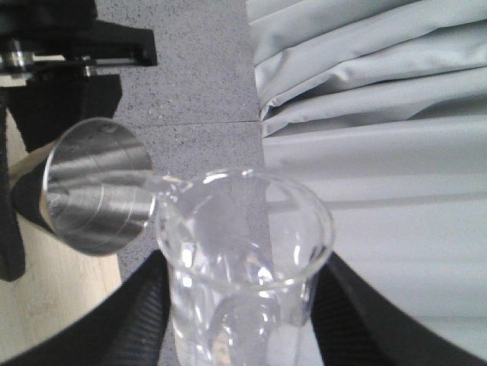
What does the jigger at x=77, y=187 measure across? Something like 4.2 cm.
